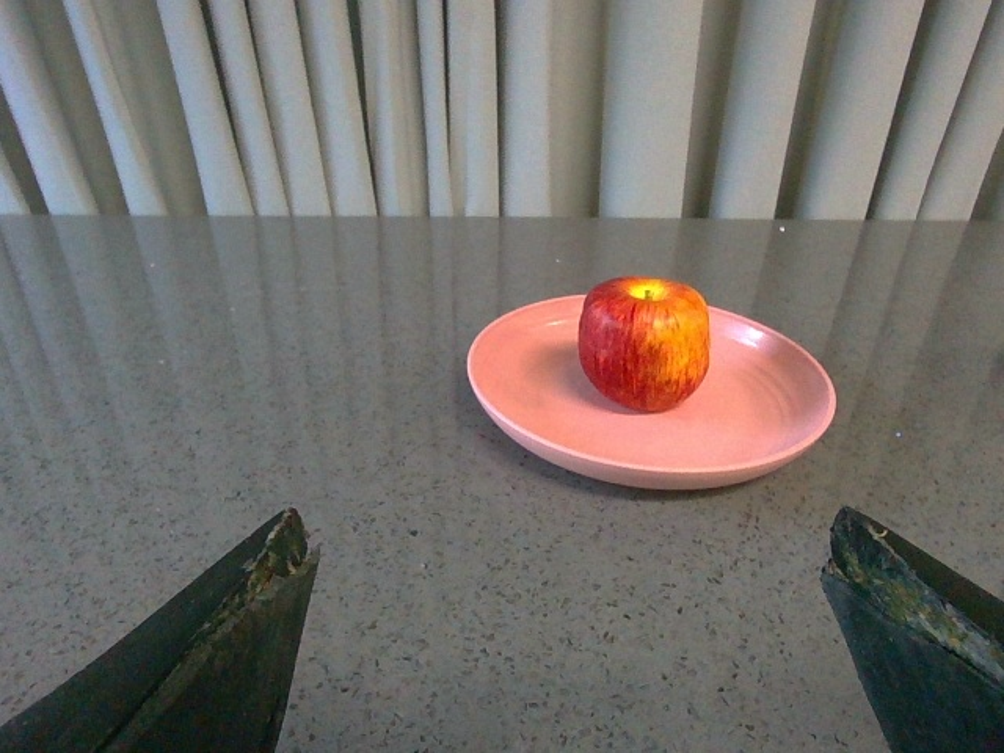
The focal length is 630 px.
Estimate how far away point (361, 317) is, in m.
0.465
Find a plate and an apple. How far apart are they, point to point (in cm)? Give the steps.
Plate: pixel (761, 407), depth: about 34.2 cm
Apple: pixel (643, 325), depth: about 30.4 cm
Offset in the image plane: about 8.4 cm
Depth offset = 34.2 - 30.4 = 3.8 cm
Straight-line distance = sqrt(offset in the image plane^2 + depth offset^2) = sqrt(8.4^2 + 3.8^2) = 9.2 cm
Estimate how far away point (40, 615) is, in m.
0.227
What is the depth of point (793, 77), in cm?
64.1
